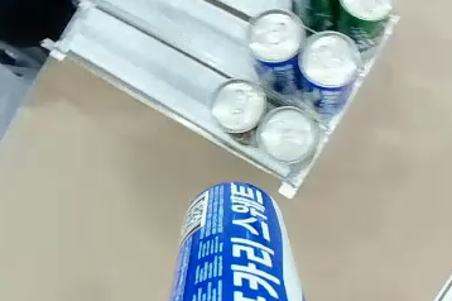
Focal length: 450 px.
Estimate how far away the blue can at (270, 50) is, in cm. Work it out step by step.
Actual size ~ 4.3 cm
Opposite edges: (250, 48), (298, 53)
Size in the image = sqrt((298 - 250)**2 + (53 - 48)**2) = 48 px
Distance = focal length * actual size / size in the image = 450 * 4.3 / 48 = 40.3 cm
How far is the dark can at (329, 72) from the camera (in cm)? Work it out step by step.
Actual size ~ 5.0 cm
Opposite edges: (300, 59), (353, 83)
Size in the image = sqrt((353 - 300)**2 + (83 - 59)**2) = 58 px
Distance = focal length * actual size / size in the image = 450 * 5.0 / 58 = 38.8 cm
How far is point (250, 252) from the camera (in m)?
0.146
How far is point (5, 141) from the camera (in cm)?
58.7
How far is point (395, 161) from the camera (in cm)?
50.6
